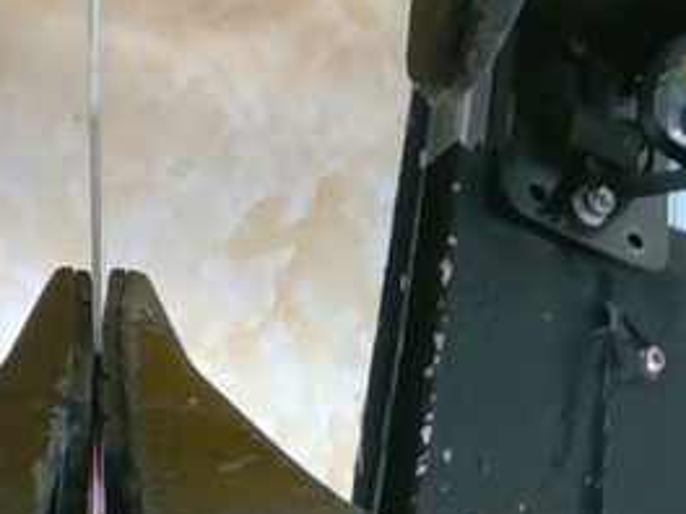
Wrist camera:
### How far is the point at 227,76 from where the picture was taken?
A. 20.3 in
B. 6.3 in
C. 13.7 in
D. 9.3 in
C

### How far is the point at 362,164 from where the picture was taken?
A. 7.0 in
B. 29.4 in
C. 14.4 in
C

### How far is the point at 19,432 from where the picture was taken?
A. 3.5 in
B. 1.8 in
A

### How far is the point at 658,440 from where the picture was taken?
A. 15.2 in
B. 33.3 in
A

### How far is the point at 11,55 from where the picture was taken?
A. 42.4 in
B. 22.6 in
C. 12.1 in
C

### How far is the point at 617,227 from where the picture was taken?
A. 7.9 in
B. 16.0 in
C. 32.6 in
B

